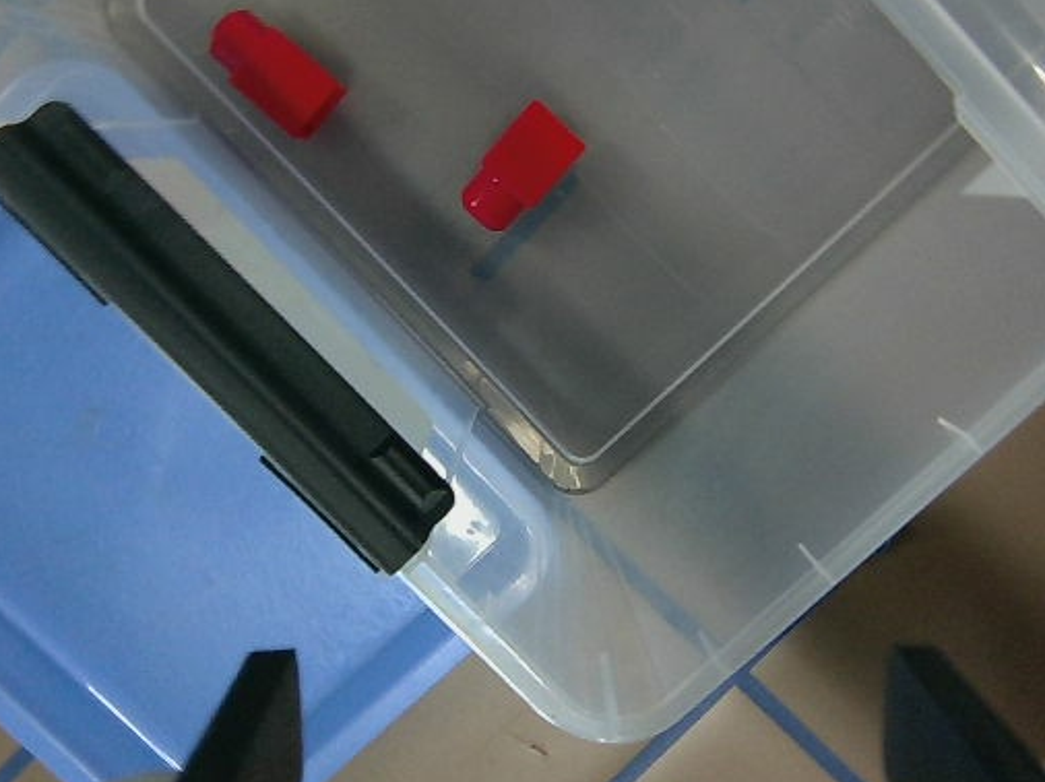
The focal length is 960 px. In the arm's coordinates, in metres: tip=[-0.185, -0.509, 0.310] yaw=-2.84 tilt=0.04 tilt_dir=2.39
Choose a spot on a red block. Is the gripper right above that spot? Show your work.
Red block: pixel (273, 71)
Spot straight below the gripper: (536, 342)
Offset right in the picture ≈ -0.114 m
Offset up in the picture ≈ 0.128 m
Picture right, in the arm's axes = (cos(yaw), sin(yaw)) = (cos(-2.84), sin(-2.84)) = (-0.955, -0.297)
Picture up, in the arm's axes = (-sin(yaw), cos(yaw)) = (0.297, -0.955)
Move = offset right * picture right + offset up * picture up = -0.114 * (-0.955, -0.297) + 0.128 * (0.297, -0.955) = (0.147, -0.088) m
New position = tip + move = (-0.185, -0.509) + (0.147, -0.088) = (-0.038, -0.597) m
Distance to move = sqrt(0.147^2 + (-0.088)^2) = 0.171 m
Lined up (within 0.02 m)? 0.171 >= 0.02, so no
